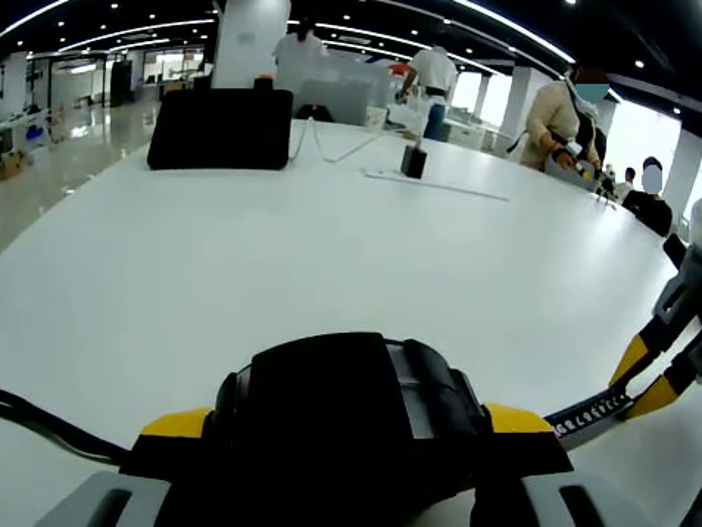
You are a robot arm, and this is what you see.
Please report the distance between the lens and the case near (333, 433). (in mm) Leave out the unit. 61
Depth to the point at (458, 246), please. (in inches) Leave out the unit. 13.9
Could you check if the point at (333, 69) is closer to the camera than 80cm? no
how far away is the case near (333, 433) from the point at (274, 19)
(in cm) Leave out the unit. 526.4
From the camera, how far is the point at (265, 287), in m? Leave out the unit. 0.235
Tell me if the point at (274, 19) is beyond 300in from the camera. no
